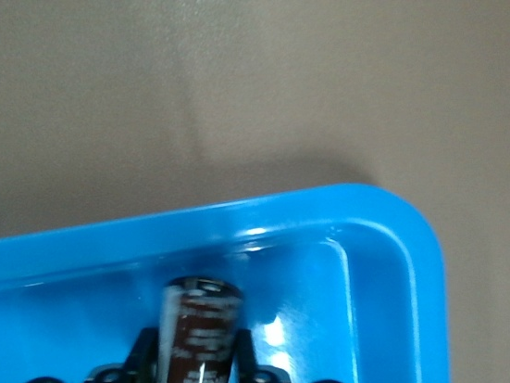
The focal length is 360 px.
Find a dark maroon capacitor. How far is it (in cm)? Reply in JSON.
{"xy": [200, 306], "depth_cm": 12.8}
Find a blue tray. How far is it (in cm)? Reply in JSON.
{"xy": [336, 264], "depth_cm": 15.5}
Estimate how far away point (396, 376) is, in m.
0.15
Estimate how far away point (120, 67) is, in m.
0.14
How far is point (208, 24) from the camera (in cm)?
13.9
